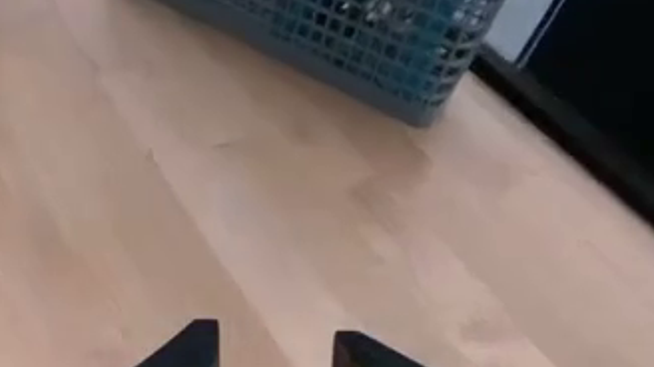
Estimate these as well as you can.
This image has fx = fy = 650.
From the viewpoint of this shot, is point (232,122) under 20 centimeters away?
no
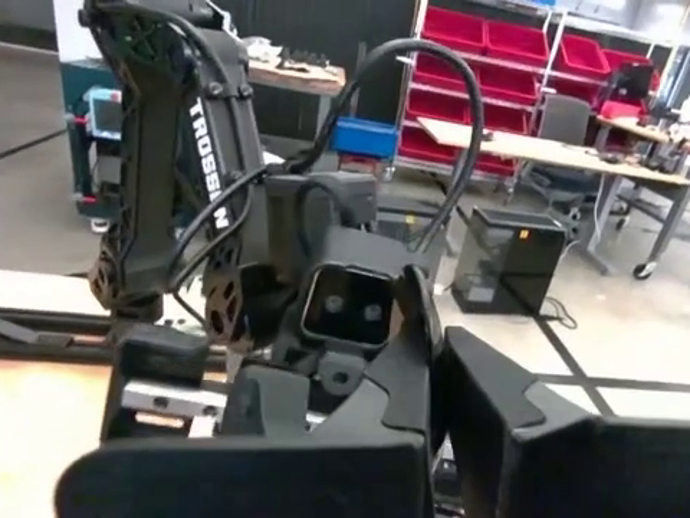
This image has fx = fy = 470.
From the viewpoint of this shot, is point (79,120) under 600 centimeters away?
yes
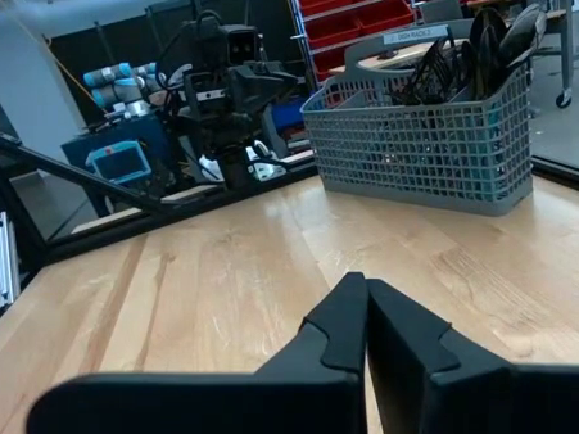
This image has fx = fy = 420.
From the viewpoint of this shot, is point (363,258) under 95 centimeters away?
yes
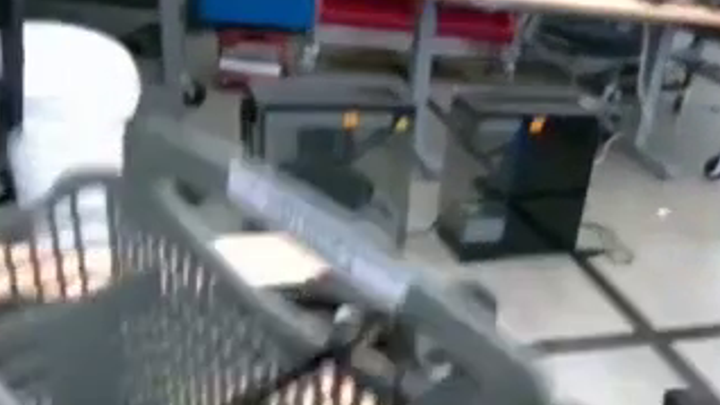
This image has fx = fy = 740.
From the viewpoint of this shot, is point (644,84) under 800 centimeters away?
yes
